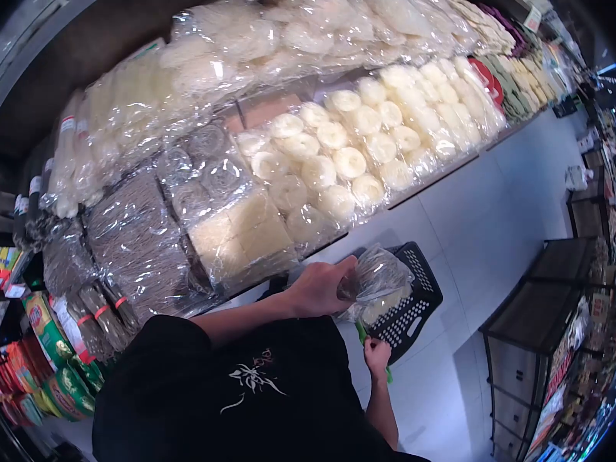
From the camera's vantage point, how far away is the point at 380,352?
1.965ft

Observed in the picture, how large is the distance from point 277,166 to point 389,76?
497mm

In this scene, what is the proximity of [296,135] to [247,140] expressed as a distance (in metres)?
0.139

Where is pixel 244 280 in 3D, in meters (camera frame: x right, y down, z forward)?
(-0.176, 0.136, 0.629)

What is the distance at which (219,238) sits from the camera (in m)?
0.558

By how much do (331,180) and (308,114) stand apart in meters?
0.220

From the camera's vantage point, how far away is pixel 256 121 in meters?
0.720

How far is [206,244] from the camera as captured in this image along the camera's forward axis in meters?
0.552

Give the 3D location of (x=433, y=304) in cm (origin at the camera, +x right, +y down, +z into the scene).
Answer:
(65.3, 37.4, 105.8)

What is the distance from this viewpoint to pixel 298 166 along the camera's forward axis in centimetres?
61.9

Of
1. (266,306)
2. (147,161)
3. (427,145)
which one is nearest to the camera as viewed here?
(266,306)

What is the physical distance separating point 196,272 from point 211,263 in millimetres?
72

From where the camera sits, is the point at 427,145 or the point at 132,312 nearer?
the point at 132,312

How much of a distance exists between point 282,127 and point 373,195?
32.0 cm

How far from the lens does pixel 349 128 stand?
0.649 meters

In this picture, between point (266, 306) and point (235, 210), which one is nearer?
point (266, 306)

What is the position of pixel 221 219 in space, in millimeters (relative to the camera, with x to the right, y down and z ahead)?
(-215, -30, 564)

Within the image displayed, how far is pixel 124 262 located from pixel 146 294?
0.107 m

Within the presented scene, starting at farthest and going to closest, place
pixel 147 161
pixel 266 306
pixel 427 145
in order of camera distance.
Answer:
pixel 427 145, pixel 147 161, pixel 266 306

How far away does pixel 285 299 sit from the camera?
353 mm

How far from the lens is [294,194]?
0.611 meters

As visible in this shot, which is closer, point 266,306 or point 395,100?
point 266,306

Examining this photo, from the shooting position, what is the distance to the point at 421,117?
2.080 feet
